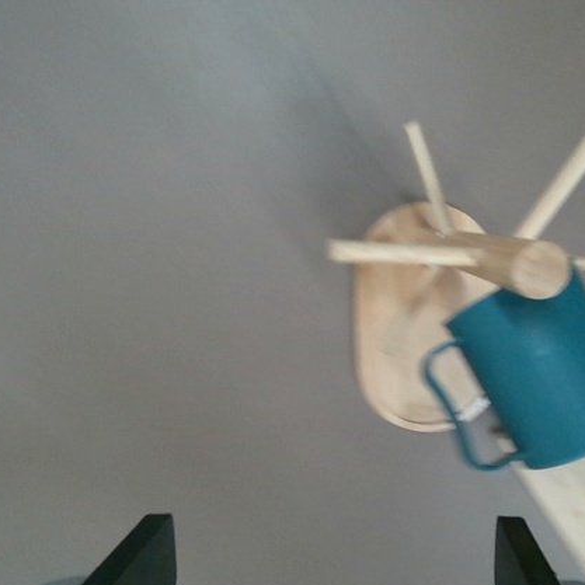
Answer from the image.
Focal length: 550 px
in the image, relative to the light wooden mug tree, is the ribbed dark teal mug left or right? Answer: right
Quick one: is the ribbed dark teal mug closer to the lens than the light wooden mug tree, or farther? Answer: closer
